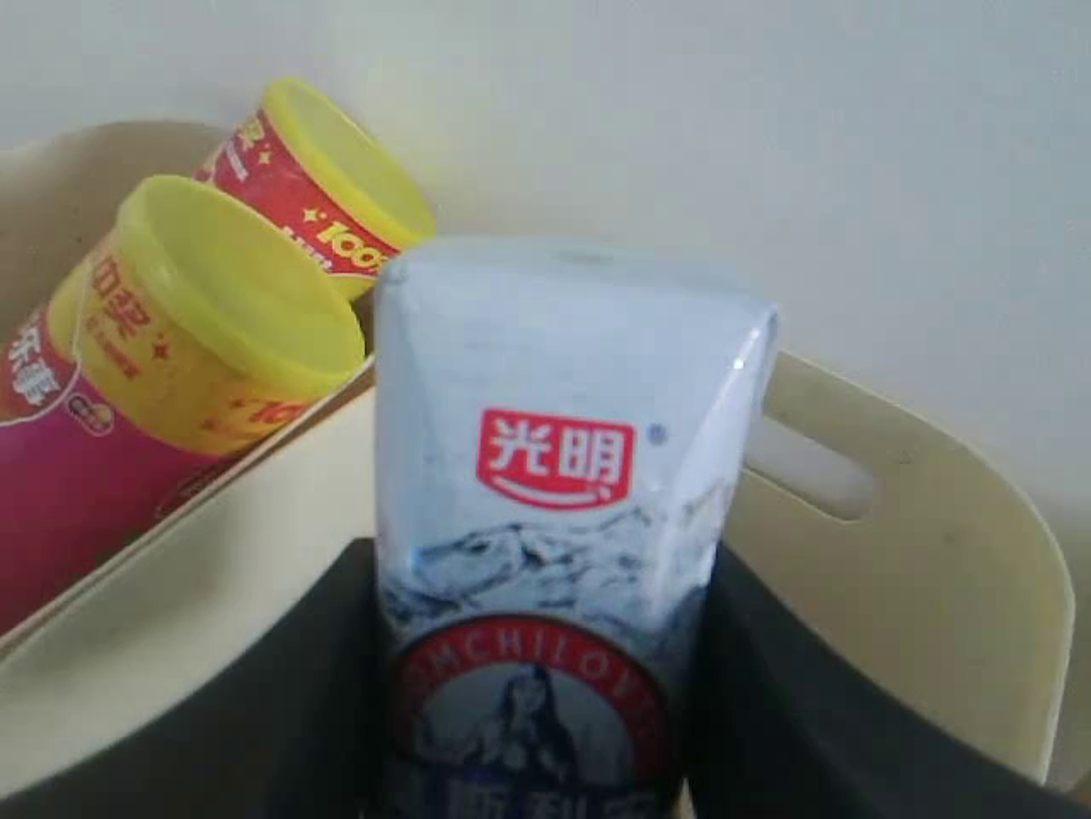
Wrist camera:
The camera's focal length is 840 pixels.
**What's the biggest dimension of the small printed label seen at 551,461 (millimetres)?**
About 16 mm, I think.

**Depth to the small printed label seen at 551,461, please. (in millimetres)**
Around 89 mm.

